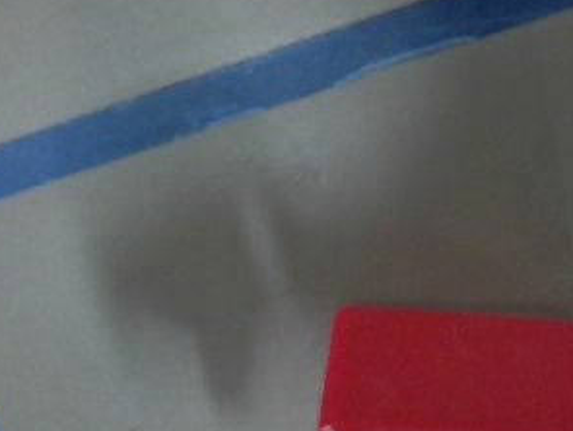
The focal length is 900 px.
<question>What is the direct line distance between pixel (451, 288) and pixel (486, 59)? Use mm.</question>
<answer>45 millimeters</answer>
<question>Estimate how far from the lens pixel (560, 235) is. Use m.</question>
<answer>0.169 meters</answer>
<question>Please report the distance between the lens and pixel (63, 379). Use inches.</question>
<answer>7.3 inches</answer>
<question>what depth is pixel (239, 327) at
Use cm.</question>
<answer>18.0 centimeters</answer>
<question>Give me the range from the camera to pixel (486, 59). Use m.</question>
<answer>0.162 meters</answer>
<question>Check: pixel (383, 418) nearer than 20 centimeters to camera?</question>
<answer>yep</answer>
